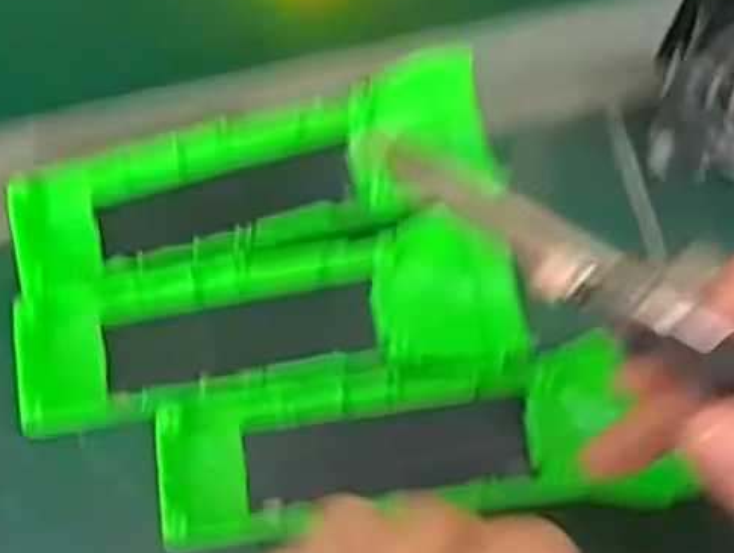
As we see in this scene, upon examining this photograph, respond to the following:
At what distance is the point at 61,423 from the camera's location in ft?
1.003

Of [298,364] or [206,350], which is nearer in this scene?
[298,364]

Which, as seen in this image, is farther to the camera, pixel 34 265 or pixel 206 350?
pixel 206 350

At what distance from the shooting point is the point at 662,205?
352 millimetres

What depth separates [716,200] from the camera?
13.70 inches

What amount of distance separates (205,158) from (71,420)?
9.9 cm

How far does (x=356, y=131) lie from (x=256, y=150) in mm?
35

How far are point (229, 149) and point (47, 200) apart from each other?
0.063 meters

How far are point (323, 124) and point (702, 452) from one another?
0.602ft

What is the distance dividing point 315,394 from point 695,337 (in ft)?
0.443

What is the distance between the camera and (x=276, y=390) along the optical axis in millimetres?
300

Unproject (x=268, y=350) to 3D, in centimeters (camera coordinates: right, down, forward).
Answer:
(-6.6, 4.9, 64.1)

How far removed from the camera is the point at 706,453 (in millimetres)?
197

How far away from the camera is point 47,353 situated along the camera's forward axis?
1.012ft

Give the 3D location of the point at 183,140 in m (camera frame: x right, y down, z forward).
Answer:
(-0.062, -0.046, 0.330)

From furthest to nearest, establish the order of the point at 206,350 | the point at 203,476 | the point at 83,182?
the point at 206,350
the point at 83,182
the point at 203,476

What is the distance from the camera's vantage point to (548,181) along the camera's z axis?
353 millimetres

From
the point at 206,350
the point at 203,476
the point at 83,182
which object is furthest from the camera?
the point at 206,350

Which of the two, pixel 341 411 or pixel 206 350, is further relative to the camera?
pixel 206 350

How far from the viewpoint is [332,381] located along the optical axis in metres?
0.301

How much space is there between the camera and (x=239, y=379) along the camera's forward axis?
0.989 feet

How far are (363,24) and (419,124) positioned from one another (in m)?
0.152

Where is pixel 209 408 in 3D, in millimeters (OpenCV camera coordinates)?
(-49, 41, 297)
